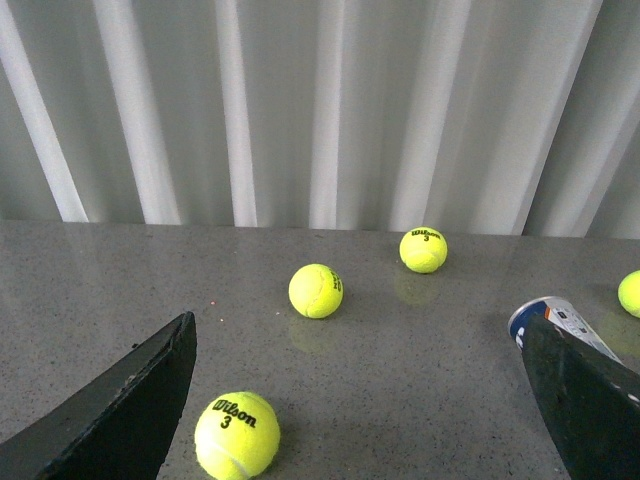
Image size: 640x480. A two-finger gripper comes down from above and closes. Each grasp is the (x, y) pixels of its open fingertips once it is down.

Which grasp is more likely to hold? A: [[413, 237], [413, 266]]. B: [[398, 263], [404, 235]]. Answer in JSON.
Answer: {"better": "A", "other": "slips"}

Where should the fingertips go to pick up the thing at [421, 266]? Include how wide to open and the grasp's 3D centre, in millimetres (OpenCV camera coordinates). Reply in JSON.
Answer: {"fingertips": [[397, 249], [450, 255]], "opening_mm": 80, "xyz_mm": [156, 10, 598]}

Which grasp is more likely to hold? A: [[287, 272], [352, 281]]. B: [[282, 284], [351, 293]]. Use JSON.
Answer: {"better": "B", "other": "slips"}

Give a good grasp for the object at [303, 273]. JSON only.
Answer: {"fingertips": [[284, 290], [346, 296]]}

